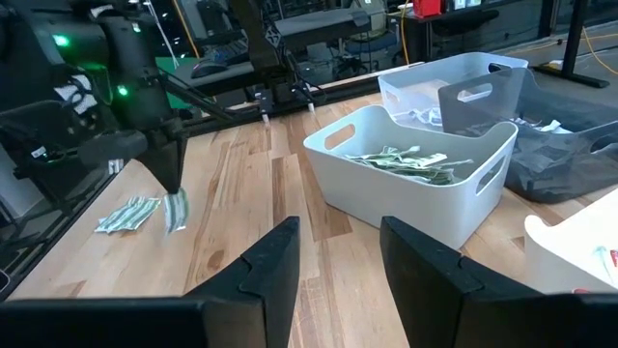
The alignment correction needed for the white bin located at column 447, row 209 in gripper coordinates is 100 mm right and 63 mm down.
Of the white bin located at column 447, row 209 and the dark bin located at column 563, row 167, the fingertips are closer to the white bin.
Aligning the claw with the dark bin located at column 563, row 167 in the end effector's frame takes 241 mm right and 48 mm down.
